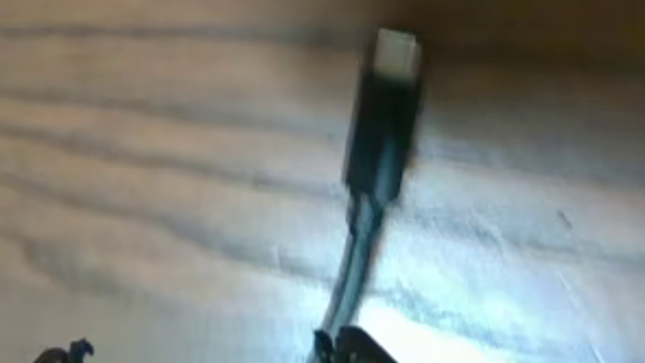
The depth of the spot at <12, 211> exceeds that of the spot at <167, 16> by 1 inch.
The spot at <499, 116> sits 5 inches from the camera.
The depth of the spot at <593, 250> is 5 inches.
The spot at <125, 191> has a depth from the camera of 6 inches.
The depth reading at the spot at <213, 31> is 5 inches.
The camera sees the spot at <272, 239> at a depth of 6 inches.
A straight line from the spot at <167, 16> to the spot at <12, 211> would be 3 inches long.
